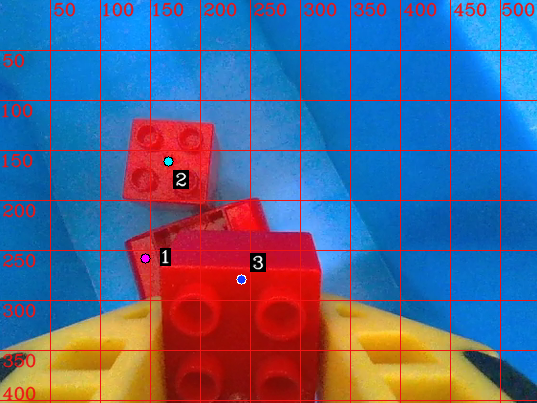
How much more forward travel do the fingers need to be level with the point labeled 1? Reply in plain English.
About 4.9 cm along the axis.
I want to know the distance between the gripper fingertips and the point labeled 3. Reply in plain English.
Roughly 2.6 cm.
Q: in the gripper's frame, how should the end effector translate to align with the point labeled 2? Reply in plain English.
The move is 2.7 cm to the left and 1.5 cm up.
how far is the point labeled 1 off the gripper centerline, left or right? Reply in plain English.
Should be 3.7 cm to the left.
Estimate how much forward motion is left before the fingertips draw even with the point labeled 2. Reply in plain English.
Estimated 6.1 cm.
